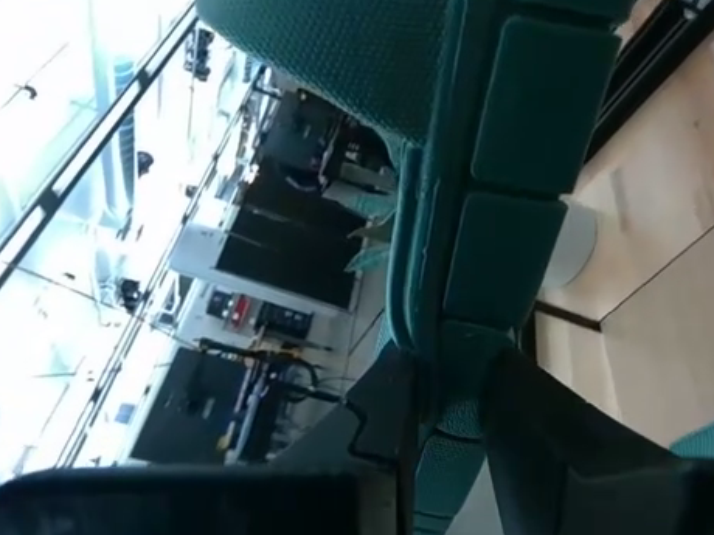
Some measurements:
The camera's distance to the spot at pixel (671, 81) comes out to 17.6 in.
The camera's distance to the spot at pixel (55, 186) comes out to 114.4 in.
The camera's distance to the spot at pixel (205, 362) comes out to 122.5 in.
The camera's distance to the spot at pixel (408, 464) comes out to 2.7 in.
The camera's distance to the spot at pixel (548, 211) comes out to 3.3 in.
